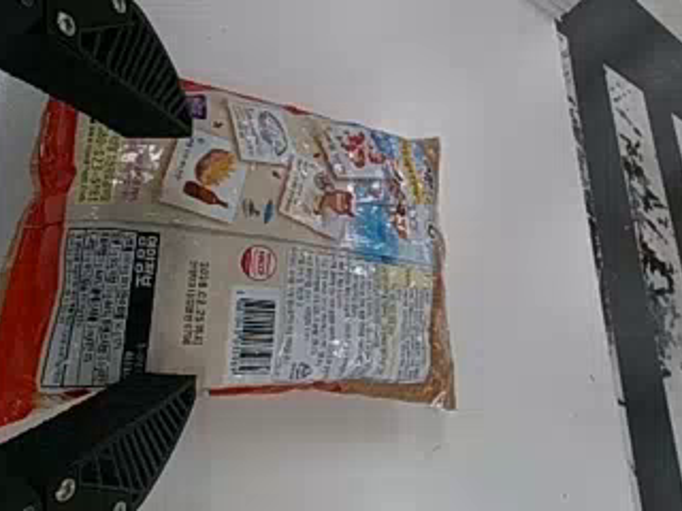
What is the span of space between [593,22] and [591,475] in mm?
2887

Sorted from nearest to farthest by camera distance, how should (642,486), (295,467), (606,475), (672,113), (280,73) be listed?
(295,467) → (280,73) → (606,475) → (642,486) → (672,113)

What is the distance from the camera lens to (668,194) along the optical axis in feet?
7.87

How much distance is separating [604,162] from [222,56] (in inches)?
89.41

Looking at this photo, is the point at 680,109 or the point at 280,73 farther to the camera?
the point at 680,109

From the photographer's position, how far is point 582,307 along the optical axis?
0.41 metres

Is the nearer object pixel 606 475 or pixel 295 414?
pixel 295 414

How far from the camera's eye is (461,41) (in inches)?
16.79

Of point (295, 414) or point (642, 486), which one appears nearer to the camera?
point (295, 414)

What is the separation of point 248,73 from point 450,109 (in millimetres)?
181

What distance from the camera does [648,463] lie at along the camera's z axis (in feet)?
5.47

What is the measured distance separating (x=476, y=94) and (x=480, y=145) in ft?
0.18

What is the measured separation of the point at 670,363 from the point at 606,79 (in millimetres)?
1473

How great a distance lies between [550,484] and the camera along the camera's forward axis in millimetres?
330

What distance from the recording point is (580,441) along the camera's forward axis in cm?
36.1

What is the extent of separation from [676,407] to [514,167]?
2.05 metres

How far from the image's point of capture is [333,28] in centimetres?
34.4

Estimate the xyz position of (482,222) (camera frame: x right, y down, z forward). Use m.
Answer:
(0.115, -0.027, 0.370)

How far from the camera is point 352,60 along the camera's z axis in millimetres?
345

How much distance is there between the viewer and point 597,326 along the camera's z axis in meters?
0.42

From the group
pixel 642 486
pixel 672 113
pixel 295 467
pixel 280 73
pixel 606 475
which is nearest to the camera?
pixel 295 467

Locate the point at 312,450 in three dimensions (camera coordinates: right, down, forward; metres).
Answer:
(-0.015, 0.103, 0.246)

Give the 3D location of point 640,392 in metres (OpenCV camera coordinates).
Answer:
(1.177, 0.541, 1.756)
